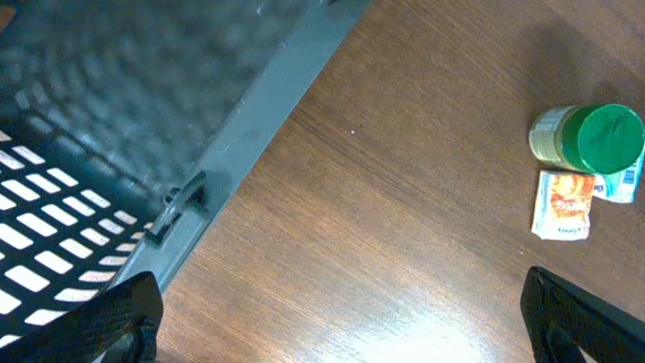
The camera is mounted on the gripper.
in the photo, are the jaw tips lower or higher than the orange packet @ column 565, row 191 Lower.
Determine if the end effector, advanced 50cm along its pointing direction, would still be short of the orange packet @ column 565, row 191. No.
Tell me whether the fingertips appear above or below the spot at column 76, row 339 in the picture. Above.
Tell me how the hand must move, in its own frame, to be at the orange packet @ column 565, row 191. Right 24.3cm / down 13.6cm / forward 27.5cm.
